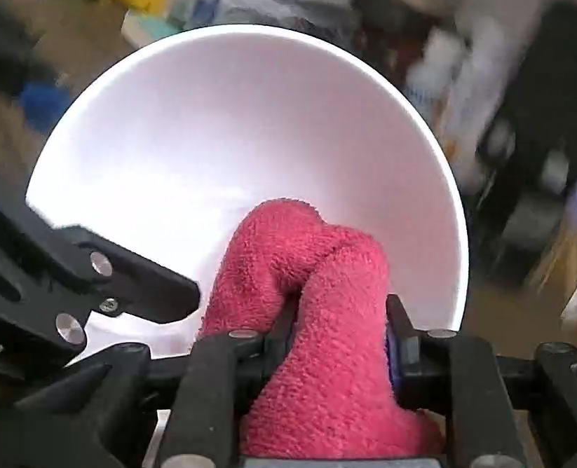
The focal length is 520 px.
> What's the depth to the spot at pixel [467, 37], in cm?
38.2cm
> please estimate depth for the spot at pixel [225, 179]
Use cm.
17.8cm
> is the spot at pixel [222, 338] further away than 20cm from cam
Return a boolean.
false
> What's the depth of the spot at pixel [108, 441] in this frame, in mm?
68mm
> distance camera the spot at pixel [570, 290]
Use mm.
260mm
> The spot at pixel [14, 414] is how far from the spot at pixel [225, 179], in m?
0.122m
